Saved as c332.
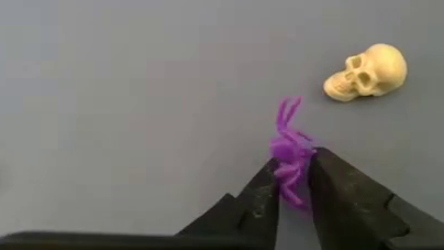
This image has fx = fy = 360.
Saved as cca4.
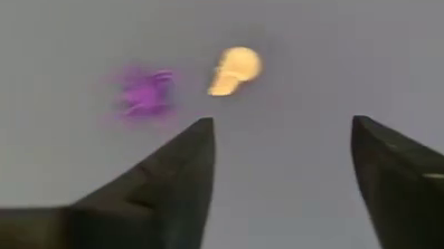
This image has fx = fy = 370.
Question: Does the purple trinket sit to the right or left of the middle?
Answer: Left

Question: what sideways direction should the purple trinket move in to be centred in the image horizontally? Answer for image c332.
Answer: Left

